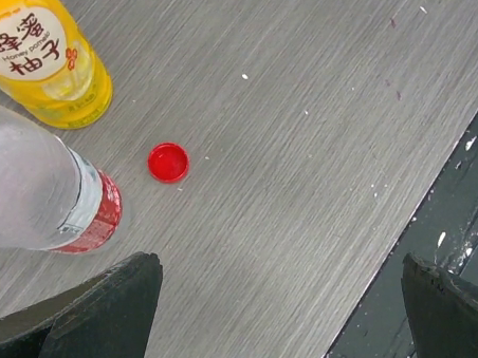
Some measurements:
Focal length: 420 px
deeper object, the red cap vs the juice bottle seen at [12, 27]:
The red cap.
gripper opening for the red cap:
32 mm.
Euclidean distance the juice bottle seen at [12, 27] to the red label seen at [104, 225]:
118 mm.
